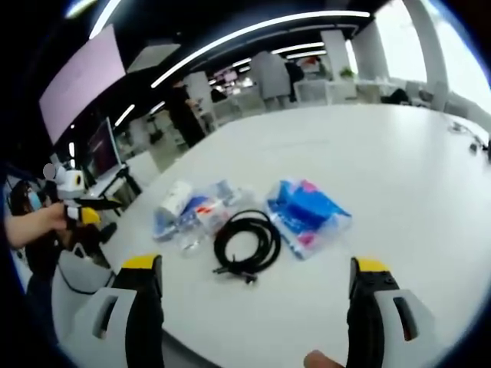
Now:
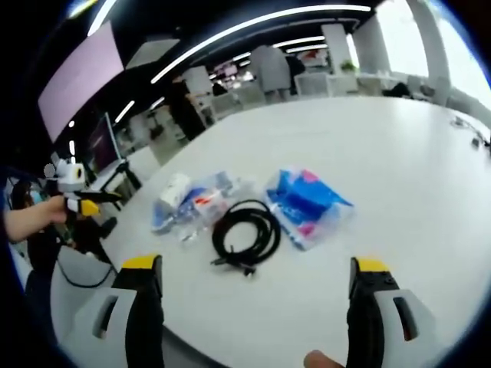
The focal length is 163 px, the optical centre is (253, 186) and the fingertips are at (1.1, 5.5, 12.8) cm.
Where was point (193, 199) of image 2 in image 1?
[195, 208]
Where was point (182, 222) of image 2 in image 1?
[183, 231]
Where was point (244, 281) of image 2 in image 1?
[245, 289]
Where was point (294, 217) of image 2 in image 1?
[294, 226]
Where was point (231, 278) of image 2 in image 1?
[232, 286]
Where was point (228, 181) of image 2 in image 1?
[229, 190]
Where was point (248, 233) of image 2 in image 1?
[249, 242]
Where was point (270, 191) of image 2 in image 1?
[270, 201]
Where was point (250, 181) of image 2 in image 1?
[251, 190]
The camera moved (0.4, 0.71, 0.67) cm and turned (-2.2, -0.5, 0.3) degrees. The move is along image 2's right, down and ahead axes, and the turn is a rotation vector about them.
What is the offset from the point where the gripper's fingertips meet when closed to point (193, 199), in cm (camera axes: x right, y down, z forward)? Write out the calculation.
Same point in image 1: (195, 208)
Lens distortion: small
Without the rotation = (195, 208) rotated by (2.2, 0.5, -0.3) degrees = (197, 202)
Parallax in x = 197 - 193 = 4 px, too small to triangulate
Depth by eye ~ 26.9 cm
Right of the camera ~ -10.4 cm
Down from the camera ~ 2.2 cm
From the fingertips = (right, down, depth) - fingertips = (-10.4, 2.2, 26.9) - (1.1, 5.5, 12.8) = (-11.5, -3.3, 14.1) cm
Between the fingers? no
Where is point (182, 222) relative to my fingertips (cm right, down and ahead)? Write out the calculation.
Same point in image 1: (183, 231)
Lens distortion: small
Without the rotation = (183, 231) rotated by (2.2, 0.5, -0.3) degrees = (186, 225)
Parallax in x = 186 - 182 = 4 px, too small to triangulate
Depth by eye ~ 28.4 cm
Right of the camera ~ -13.6 cm
Down from the camera ~ 6.8 cm
From the fingertips = (right, down, depth) - fingertips = (-13.6, 6.8, 28.4) - (1.1, 5.5, 12.8) = (-14.7, 1.3, 15.6) cm
Between the fingers? no
